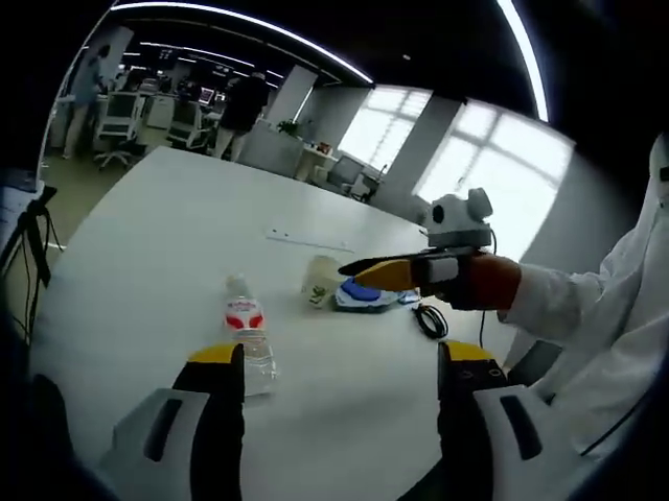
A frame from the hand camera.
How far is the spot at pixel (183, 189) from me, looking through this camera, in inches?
roughly 19.2in
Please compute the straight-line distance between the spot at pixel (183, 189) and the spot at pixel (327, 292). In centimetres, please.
roughly 49.8cm
